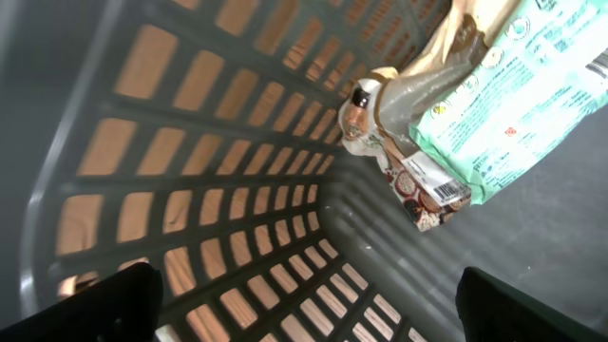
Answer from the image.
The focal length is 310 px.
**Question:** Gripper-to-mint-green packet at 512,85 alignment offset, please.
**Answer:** Right by 12.2 centimetres, then up by 3.9 centimetres

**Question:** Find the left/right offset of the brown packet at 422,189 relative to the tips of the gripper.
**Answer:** Right by 9.1 centimetres

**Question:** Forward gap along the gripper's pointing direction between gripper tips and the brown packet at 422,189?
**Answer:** Around 13.8 centimetres

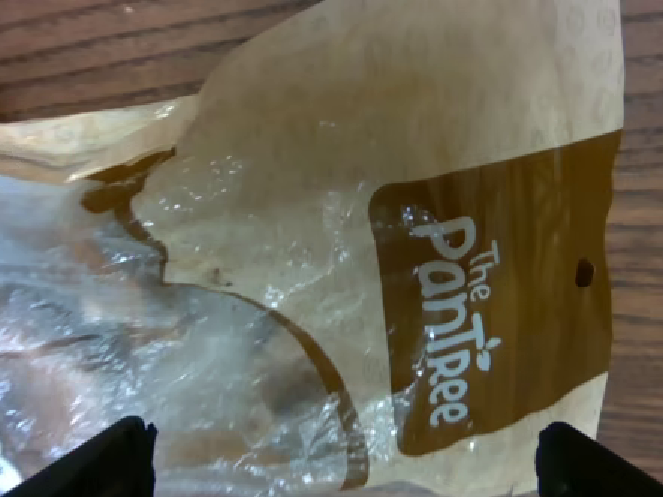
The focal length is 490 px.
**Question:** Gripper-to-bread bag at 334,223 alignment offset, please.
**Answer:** Left by 0.6 centimetres, then up by 2.8 centimetres

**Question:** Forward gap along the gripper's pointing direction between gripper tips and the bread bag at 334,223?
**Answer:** Around 5.0 centimetres

